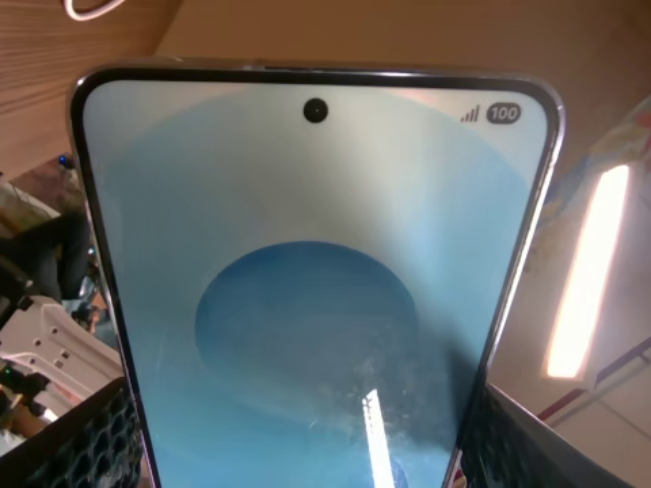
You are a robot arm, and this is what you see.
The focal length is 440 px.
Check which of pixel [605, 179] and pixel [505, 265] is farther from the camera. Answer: pixel [605, 179]
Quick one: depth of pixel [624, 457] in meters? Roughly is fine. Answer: 2.85 m
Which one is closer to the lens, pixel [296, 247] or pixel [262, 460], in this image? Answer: pixel [296, 247]
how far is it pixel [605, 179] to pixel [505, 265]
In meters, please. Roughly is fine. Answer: 2.88 m
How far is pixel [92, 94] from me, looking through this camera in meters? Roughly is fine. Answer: 0.06 m
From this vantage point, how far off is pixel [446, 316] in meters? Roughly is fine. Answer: 0.08 m
